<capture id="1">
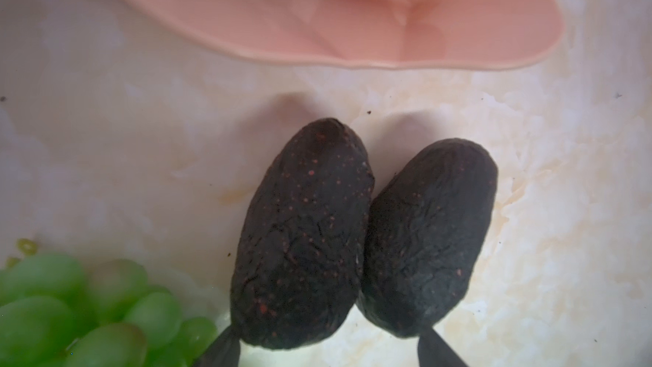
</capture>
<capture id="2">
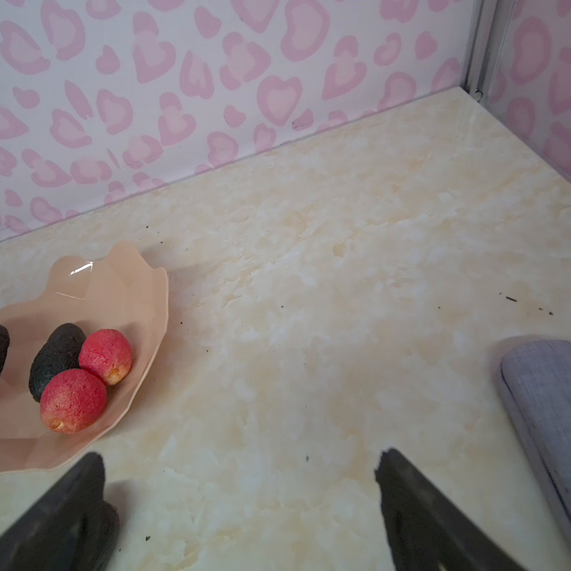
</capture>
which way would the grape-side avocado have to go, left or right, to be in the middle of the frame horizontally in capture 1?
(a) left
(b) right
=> a
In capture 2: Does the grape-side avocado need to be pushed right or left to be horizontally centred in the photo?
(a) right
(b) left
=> a
